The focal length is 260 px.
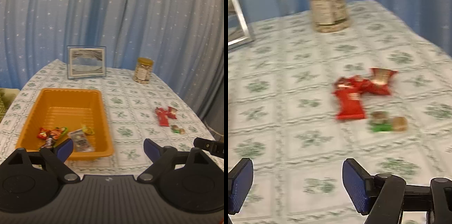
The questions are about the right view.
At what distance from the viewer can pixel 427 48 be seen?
0.554 m

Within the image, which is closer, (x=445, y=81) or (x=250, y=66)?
(x=445, y=81)

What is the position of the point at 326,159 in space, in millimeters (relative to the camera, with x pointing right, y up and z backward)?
(-18, -64, -352)

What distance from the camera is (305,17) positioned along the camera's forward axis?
0.824 metres

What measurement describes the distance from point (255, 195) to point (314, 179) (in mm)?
78

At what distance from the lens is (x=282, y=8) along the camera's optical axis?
86.5cm

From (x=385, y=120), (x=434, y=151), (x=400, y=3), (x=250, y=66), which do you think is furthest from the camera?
(x=400, y=3)

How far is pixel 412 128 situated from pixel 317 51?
31.5 centimetres

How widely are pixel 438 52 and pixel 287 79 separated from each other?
0.333 meters

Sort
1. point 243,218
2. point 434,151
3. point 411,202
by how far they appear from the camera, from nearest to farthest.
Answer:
point 411,202 → point 243,218 → point 434,151

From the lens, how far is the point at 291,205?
298 mm

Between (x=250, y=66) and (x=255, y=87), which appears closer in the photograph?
(x=255, y=87)

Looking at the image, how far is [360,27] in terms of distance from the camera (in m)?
0.685

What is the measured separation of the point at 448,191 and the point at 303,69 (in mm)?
483

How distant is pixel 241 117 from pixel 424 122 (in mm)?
308

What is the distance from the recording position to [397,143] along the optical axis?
35.9 cm

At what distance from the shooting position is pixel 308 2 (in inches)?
36.18

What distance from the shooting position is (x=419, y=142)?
35.7 centimetres

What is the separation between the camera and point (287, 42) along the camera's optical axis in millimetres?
664

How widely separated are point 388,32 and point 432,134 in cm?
35.1

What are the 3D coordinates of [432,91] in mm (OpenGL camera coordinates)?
(166, 35, -441)

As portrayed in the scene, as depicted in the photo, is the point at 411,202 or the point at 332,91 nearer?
the point at 411,202

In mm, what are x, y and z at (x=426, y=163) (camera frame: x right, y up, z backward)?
(115, -68, -325)
